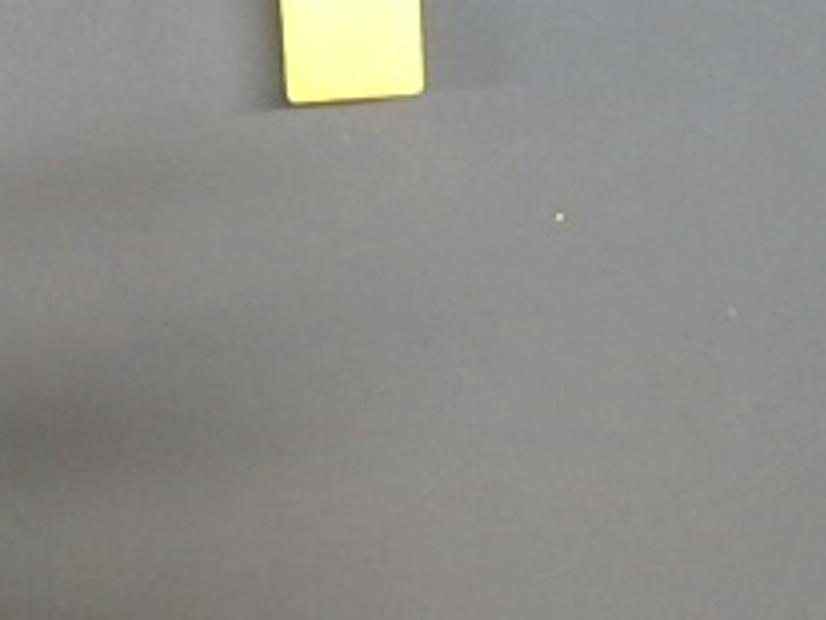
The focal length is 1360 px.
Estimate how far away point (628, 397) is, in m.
0.56
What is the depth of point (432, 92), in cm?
53.3
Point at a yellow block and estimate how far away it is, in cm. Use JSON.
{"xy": [351, 33], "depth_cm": 48.3}
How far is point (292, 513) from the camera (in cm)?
57.6
